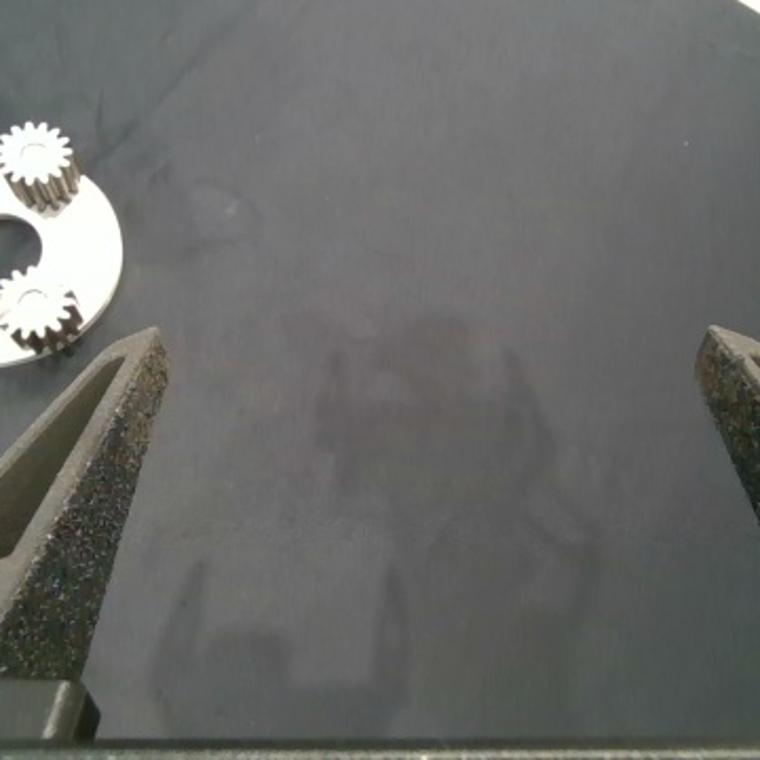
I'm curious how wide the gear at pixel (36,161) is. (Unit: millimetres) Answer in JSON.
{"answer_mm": 38}
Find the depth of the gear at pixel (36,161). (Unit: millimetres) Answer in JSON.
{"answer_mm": 386}
